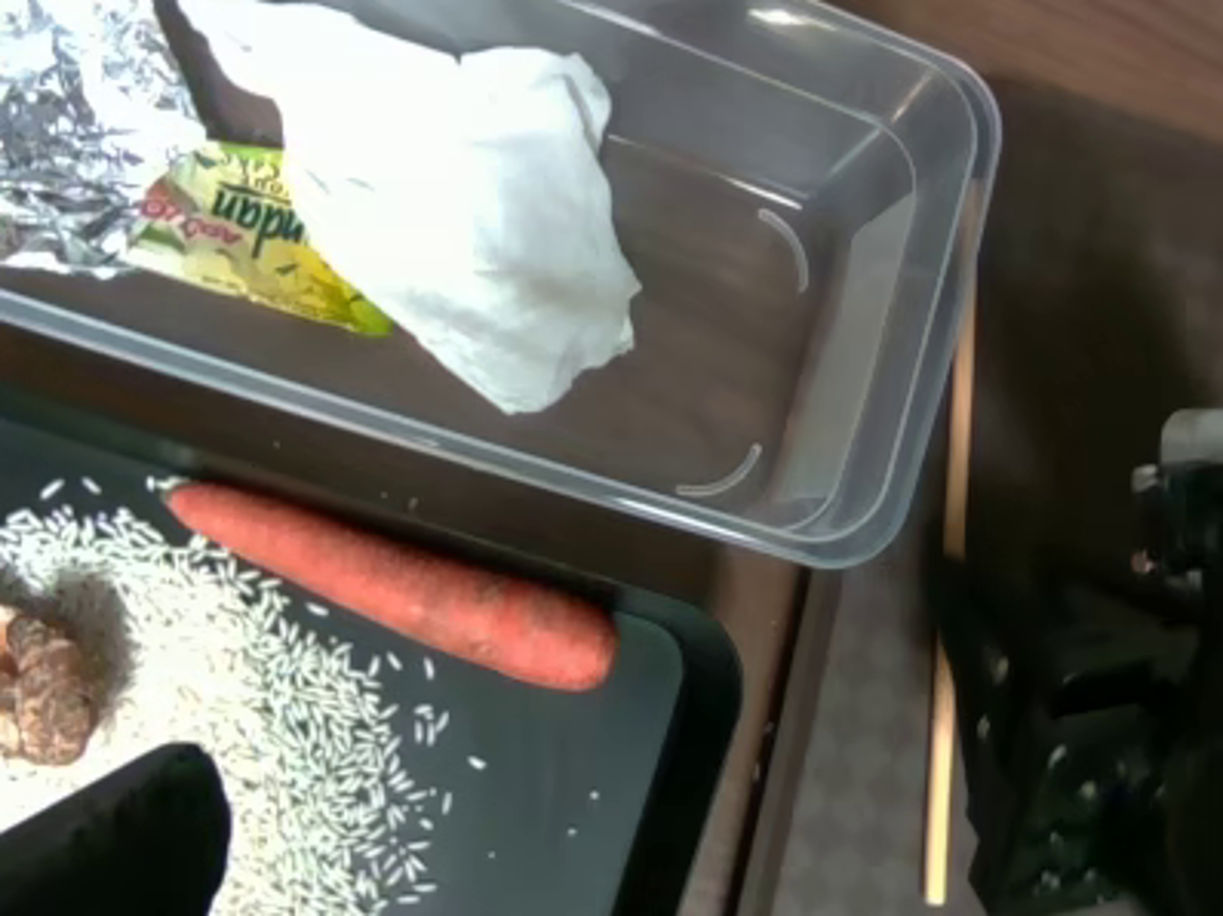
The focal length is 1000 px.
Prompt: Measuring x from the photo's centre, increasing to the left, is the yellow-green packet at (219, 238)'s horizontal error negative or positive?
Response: positive

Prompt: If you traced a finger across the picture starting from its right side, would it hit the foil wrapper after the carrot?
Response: yes

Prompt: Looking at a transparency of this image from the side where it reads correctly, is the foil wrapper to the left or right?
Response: left

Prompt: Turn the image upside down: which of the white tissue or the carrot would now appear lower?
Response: the white tissue

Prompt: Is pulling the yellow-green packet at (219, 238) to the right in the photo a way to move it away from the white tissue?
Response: no

